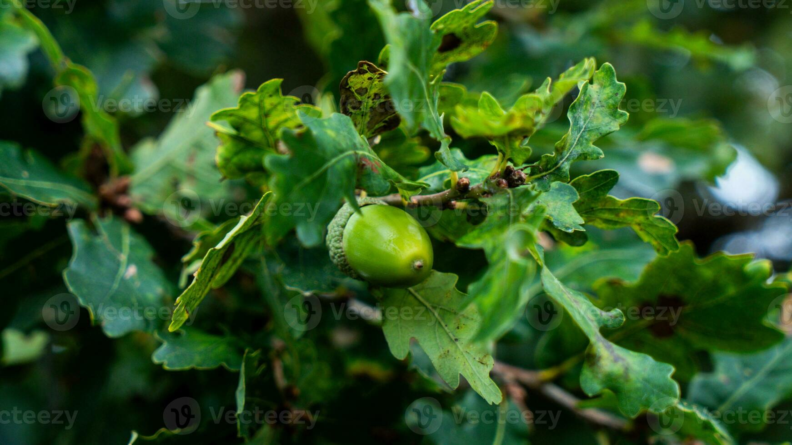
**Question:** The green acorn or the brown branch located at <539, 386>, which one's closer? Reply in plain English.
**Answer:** The green acorn is the nearer one.

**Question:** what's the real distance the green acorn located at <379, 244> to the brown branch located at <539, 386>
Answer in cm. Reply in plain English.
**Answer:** Around 11.4 centimeters, point to point.

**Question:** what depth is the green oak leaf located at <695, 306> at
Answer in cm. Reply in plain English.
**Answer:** I'd say 21.4 centimeters.

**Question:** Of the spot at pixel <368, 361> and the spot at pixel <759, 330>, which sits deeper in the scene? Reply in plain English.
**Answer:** The farther one is the spot at pixel <368, 361>.

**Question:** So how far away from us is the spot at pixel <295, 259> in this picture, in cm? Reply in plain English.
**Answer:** That's 18.5 centimeters.

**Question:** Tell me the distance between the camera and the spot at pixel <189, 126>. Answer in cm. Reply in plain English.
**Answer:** 24.2 centimeters from the camera.

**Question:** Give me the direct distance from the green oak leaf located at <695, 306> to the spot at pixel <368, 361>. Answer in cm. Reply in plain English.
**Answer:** I get 11.0 centimeters.

